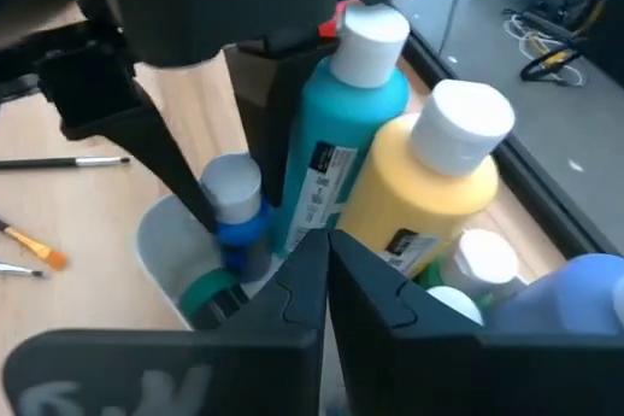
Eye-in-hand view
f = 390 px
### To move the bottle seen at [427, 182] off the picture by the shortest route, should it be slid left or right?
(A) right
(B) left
A

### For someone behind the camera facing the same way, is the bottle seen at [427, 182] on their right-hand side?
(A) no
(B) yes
B

